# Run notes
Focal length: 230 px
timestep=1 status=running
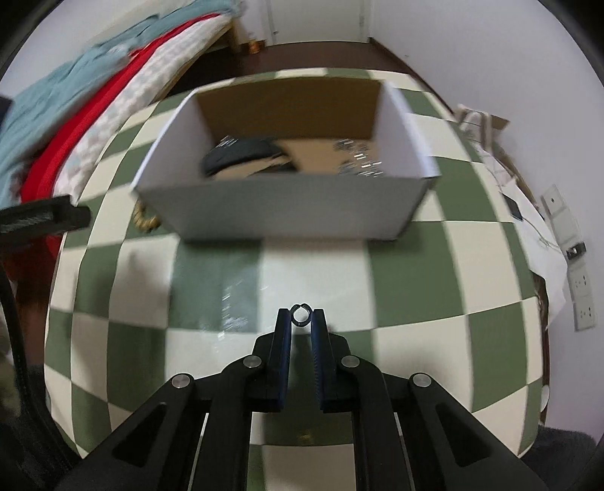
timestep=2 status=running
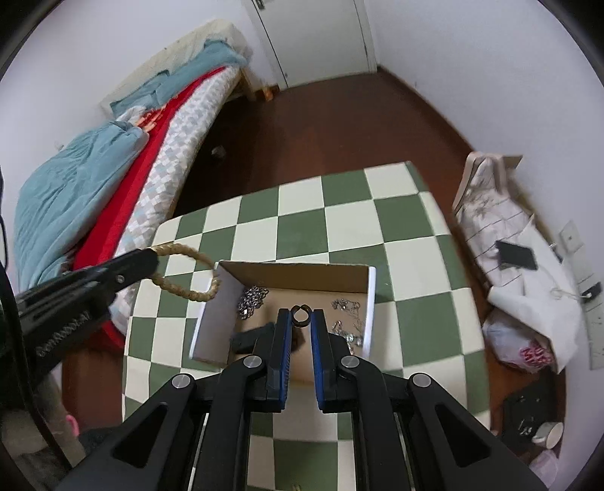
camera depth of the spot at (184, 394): 5.5 cm
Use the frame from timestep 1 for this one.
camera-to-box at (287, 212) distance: 14.0 cm
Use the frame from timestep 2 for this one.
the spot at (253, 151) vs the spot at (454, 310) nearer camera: The spot at (454, 310)
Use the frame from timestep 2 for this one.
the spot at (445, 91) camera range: 81.0 cm
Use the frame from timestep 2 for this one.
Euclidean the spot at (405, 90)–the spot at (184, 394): 192.0 cm
